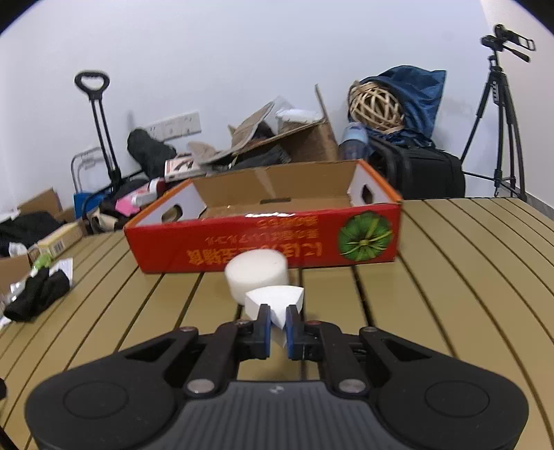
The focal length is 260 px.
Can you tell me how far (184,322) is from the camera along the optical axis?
0.232m

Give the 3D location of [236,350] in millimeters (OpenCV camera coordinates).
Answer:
(-14, 35, 83)

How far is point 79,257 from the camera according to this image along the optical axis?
16.50 inches

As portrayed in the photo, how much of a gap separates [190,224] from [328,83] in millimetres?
869

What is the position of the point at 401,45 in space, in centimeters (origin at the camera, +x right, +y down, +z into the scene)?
(49.4, -82.3, 70.2)

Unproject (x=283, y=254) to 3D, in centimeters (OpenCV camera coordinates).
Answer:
(0.5, 0.5, 27.7)

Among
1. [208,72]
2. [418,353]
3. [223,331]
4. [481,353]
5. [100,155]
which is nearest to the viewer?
[418,353]

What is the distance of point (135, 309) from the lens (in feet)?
0.843

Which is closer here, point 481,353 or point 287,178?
point 481,353

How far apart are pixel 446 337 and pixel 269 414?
191mm

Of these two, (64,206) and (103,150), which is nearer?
(103,150)

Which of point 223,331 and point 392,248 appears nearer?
point 223,331

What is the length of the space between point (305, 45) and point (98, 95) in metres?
0.794

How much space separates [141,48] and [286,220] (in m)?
1.138

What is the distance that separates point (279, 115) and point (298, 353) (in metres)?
0.632

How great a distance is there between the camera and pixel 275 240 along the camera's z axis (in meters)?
0.268

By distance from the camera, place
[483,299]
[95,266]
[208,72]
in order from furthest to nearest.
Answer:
[208,72], [95,266], [483,299]

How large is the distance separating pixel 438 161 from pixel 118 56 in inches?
52.13

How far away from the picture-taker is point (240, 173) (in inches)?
18.39

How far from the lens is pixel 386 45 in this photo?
2.341ft

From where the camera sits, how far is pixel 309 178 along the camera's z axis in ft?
1.498

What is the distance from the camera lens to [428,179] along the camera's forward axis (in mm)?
576

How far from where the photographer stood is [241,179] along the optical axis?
47.3 cm
